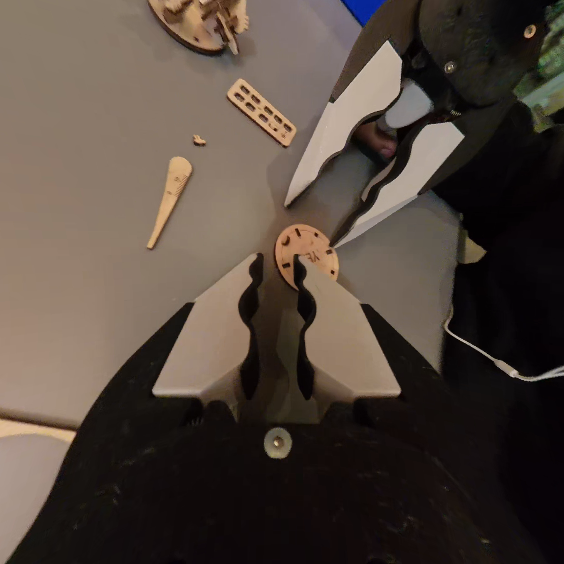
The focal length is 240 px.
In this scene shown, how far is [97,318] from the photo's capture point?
0.11m

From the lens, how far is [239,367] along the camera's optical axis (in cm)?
7.0

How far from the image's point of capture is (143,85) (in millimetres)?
141

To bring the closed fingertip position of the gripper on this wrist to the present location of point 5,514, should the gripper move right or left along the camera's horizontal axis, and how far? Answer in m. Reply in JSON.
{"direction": "left", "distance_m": 0.098}

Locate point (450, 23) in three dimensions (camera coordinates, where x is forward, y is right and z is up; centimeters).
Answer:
(12.4, 8.8, 13.5)

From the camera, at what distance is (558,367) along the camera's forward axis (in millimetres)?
175

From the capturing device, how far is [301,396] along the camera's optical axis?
0.15m

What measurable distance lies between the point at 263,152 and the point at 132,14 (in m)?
0.11

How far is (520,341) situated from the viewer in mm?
201

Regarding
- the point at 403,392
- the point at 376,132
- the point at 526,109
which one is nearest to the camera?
the point at 403,392

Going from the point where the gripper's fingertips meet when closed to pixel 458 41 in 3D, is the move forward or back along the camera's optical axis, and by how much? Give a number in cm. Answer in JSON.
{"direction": "back", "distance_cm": 2.6}

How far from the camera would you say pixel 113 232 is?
0.12 meters

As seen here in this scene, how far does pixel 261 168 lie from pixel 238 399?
0.503 ft

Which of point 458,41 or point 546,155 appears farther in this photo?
point 546,155

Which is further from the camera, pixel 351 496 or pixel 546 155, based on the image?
pixel 546 155

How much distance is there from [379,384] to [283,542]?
0.04m

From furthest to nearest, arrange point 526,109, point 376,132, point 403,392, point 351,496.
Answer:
point 526,109 → point 376,132 → point 403,392 → point 351,496

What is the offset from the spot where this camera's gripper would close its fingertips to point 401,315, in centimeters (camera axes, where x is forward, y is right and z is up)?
(5.9, 10.7, -4.4)

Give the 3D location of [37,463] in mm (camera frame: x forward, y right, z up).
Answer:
(90, -93, -69)

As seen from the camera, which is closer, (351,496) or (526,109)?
(351,496)

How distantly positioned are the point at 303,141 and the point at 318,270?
13.6cm

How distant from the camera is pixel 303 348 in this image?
0.08 m

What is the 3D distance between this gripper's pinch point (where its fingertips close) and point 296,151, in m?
0.10

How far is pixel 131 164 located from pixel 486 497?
0.597ft

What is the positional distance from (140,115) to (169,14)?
0.234ft

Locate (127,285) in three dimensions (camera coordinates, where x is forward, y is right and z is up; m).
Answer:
(0.116, -0.076, -0.002)

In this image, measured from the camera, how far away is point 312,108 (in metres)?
0.21
